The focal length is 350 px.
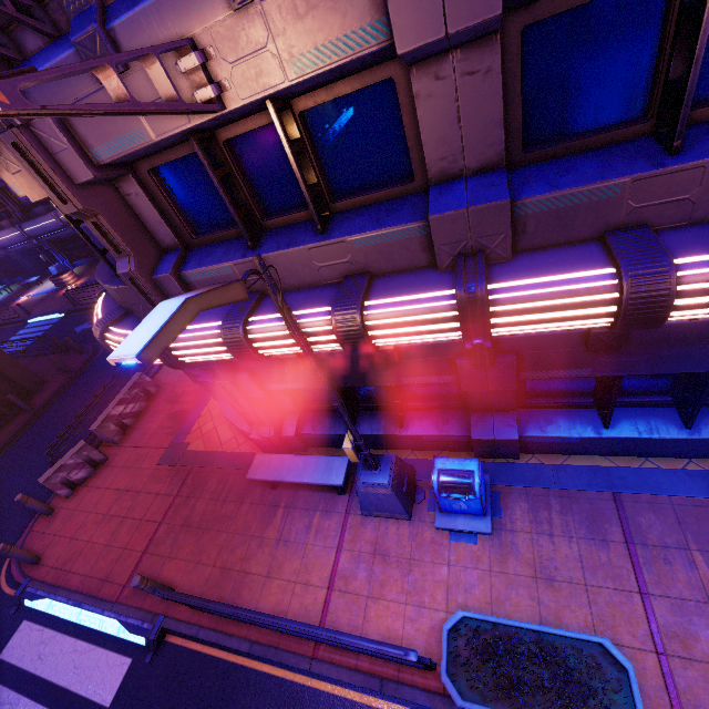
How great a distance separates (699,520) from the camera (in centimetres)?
568

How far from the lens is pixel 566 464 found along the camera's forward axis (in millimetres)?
6891

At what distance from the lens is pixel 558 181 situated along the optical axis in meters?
3.81

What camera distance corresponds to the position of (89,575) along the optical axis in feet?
28.3

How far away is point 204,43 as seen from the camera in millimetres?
3500

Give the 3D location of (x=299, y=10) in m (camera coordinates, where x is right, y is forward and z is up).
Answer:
(-0.49, 3.17, 3.08)

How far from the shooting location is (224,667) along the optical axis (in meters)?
6.51

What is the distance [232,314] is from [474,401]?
487 cm

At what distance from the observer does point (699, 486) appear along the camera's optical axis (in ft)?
19.6

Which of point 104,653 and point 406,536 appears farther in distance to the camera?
point 104,653

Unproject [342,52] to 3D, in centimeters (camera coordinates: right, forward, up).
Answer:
(-11, 332, 282)

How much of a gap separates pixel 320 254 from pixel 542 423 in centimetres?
532

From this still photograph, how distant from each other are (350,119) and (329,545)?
7.42 metres

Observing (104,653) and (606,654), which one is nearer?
(606,654)

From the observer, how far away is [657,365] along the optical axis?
5.05 m

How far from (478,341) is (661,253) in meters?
1.91

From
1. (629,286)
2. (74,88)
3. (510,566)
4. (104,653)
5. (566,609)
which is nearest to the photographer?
(629,286)

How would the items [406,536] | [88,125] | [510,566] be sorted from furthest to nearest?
[406,536]
[510,566]
[88,125]

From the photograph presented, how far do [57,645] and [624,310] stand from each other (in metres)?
12.3

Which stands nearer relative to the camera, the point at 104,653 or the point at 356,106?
the point at 356,106

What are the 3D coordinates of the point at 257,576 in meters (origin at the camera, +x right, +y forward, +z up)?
(-2.00, 7.30, -4.57)

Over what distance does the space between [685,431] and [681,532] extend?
1.62 metres

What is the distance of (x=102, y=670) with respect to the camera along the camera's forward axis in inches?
282
